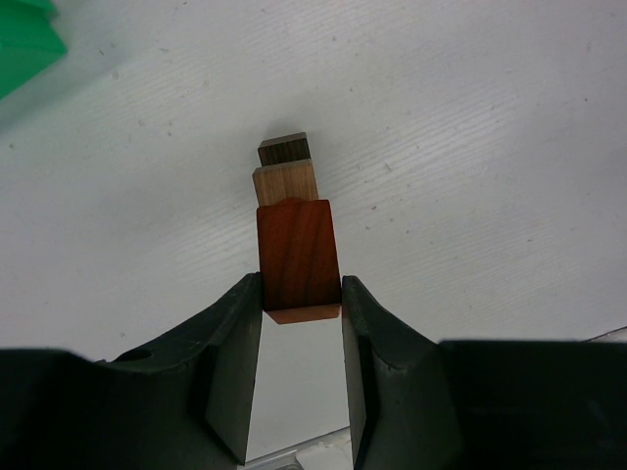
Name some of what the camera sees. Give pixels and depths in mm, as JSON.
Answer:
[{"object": "reddish-brown block", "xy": [298, 257], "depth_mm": 148}, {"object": "tan block", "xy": [285, 182], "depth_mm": 187}, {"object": "dark brown block", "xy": [283, 149], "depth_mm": 224}]

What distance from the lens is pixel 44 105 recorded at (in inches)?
9.29

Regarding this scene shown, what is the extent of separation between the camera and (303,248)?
0.149m

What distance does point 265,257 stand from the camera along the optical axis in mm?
148

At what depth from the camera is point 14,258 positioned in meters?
0.271

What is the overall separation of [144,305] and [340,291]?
0.669 feet

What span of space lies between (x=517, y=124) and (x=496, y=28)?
0.062 metres

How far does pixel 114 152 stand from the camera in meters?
0.248

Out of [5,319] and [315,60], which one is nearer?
[315,60]

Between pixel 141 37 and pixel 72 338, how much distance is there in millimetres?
229

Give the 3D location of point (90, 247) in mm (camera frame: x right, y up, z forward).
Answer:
(-164, -7, 271)

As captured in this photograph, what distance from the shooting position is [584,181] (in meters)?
0.271

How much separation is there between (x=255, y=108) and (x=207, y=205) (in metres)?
0.073

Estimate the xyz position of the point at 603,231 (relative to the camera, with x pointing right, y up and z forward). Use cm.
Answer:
(21.5, 0.5, 28.6)

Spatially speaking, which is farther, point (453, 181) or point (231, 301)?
point (453, 181)

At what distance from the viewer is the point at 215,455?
0.085 meters

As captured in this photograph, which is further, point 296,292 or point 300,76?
point 300,76

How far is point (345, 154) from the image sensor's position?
25.5cm
